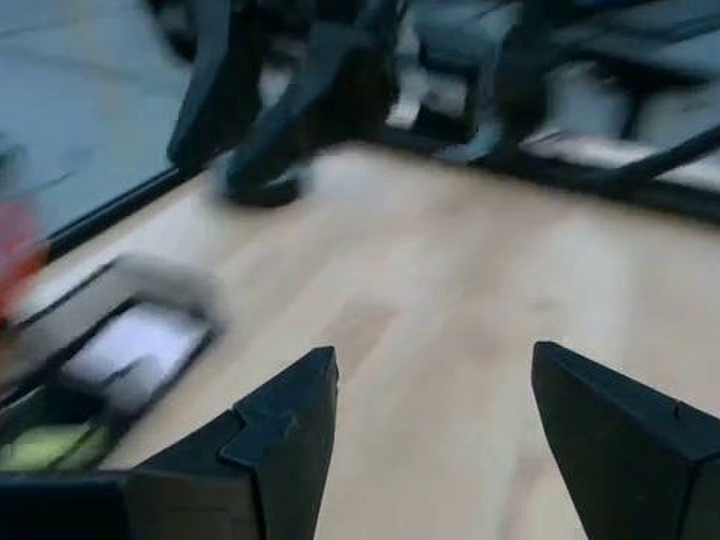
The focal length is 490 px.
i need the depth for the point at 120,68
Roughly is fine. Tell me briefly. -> Roughly 152 in.
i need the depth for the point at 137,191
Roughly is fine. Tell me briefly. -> Roughly 23 in.
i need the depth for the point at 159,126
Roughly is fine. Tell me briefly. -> Roughly 119 in.
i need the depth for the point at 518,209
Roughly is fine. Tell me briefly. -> Roughly 22 in.
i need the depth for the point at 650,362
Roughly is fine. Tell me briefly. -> Roughly 15 in.
